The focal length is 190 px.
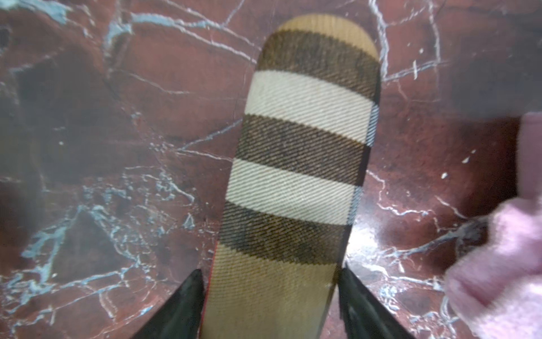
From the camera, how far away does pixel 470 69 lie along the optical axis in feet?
0.357

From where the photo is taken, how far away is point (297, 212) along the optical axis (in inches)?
2.85

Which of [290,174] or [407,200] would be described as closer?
[290,174]

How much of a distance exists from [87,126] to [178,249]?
0.082 meters

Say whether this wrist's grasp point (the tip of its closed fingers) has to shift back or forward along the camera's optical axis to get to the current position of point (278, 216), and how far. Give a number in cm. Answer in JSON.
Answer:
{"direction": "back", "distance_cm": 2.3}

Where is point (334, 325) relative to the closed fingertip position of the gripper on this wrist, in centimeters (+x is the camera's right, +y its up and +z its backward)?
(4.1, -4.3, -2.5)

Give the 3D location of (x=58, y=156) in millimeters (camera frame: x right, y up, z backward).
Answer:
(-119, 6, -106)

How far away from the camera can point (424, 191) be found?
115mm

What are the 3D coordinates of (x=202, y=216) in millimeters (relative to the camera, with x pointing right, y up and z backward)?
(-40, -27, -112)

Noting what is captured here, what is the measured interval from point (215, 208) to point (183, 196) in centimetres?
1.9

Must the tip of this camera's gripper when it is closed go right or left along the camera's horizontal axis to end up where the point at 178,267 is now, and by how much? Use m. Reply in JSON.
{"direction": "left", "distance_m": 0.056}

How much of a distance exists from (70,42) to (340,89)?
141mm

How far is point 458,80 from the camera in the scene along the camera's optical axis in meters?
0.109

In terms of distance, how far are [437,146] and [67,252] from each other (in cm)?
22.6

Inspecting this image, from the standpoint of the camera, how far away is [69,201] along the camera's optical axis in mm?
109

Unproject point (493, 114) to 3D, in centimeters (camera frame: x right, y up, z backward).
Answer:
(13.1, 3.0, -11.2)

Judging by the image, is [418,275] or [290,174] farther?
[418,275]

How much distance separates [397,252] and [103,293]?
18.2 cm

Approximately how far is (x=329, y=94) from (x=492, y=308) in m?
0.125

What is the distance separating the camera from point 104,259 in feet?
0.369

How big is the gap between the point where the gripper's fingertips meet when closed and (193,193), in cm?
6.0

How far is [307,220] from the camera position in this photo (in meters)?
0.073

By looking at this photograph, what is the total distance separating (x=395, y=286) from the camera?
120 mm

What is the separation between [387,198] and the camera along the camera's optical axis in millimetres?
114
